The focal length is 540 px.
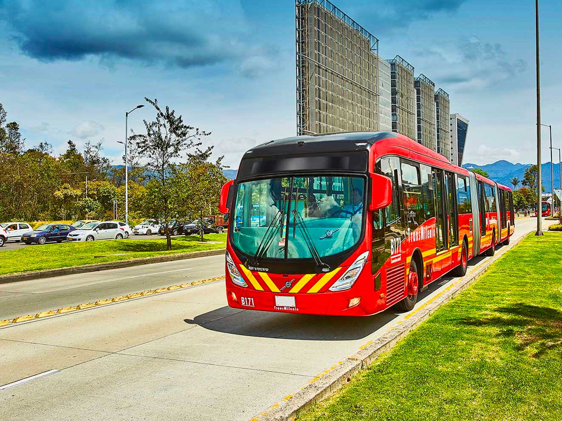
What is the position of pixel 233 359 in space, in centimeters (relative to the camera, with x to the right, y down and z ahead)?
(-59, 188, 687)

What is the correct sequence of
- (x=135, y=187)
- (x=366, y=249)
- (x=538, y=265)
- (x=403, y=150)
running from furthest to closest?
(x=135, y=187), (x=538, y=265), (x=403, y=150), (x=366, y=249)

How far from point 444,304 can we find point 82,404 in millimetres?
6567

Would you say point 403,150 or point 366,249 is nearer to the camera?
point 366,249

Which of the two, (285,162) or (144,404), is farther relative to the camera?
(285,162)

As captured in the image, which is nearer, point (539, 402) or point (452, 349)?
point (539, 402)

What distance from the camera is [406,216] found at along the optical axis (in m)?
9.19

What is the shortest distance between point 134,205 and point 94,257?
7.06 m

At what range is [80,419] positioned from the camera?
5012mm

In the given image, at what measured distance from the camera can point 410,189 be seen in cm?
974

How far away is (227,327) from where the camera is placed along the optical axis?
8852 mm

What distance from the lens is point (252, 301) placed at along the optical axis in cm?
815

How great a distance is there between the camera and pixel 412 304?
31.7 feet

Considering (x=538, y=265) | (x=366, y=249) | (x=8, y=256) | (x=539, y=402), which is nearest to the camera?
(x=539, y=402)

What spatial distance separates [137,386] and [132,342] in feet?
7.20

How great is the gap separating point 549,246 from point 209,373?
2089 centimetres

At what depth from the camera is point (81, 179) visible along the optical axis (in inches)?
3142

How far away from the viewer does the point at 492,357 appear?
612 cm

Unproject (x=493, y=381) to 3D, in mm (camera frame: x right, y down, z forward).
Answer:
(2138, 1722, 5303)

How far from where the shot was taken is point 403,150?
970cm

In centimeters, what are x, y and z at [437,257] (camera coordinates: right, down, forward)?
(342, 102, 1156)

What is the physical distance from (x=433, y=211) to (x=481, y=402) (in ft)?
23.0

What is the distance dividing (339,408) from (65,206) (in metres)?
65.2
